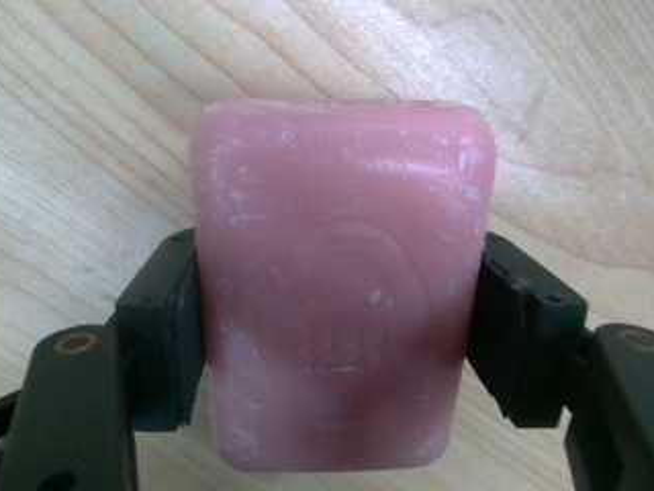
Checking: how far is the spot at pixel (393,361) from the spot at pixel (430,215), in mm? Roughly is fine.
26 millimeters
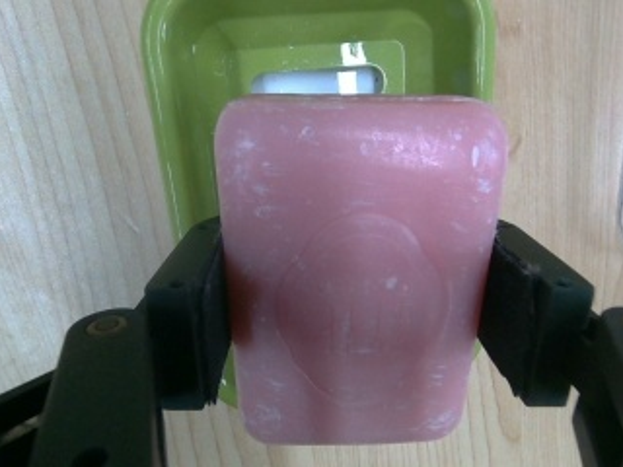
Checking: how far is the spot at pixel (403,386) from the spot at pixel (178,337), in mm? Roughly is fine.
41 millimeters
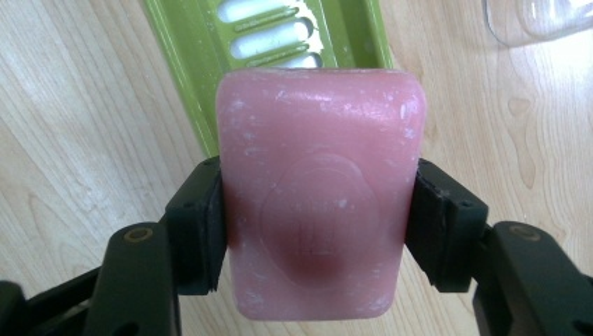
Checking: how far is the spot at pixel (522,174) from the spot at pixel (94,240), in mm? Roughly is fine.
267 millimeters
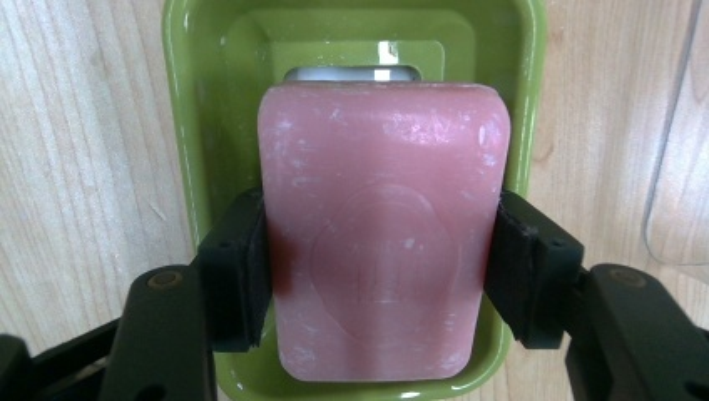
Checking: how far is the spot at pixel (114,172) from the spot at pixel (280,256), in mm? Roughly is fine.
84 millimeters
